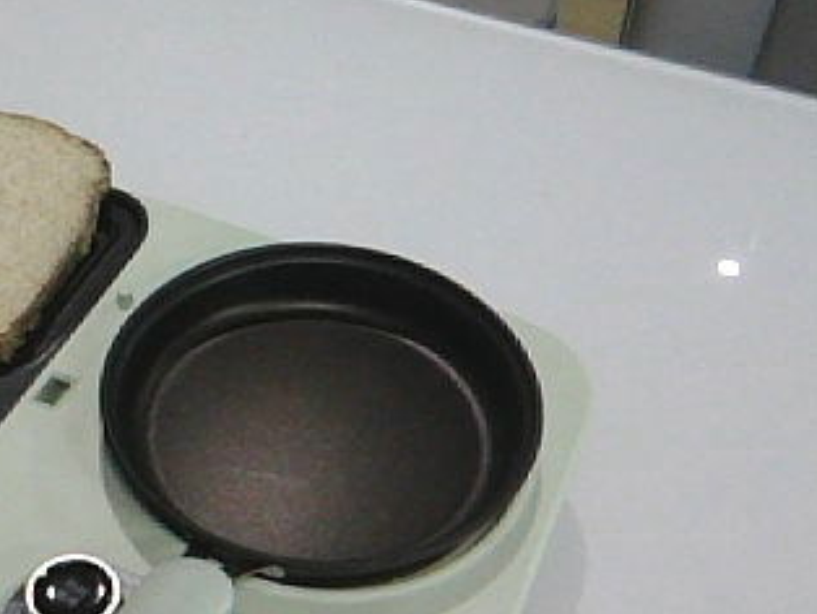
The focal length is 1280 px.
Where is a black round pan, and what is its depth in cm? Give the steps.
Pixel: (326, 412)
Edge pixels: (102, 414), (539, 414)
Apparent size = 539 - 102 = 437 px
True size ~ 16.1 cm
Distance from the camera = focal length * true size / apparent size = 1280 * 16.1 / 437 = 47.2 cm
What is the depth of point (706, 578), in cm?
52.4
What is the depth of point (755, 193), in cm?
68.4
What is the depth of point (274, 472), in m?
0.476
